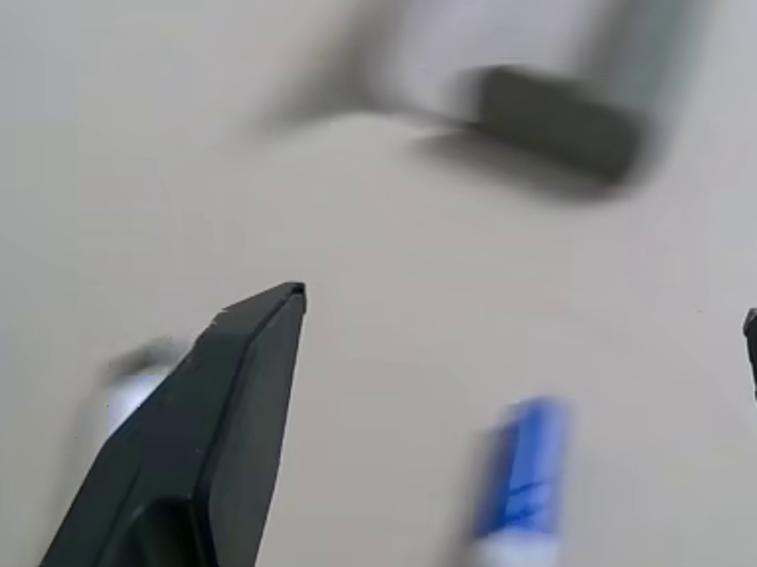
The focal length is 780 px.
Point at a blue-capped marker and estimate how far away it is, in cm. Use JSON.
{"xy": [516, 538], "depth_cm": 18.5}
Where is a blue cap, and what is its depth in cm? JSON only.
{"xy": [532, 443], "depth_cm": 19.6}
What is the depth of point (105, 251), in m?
0.228
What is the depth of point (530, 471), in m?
0.192
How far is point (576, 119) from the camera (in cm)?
22.7
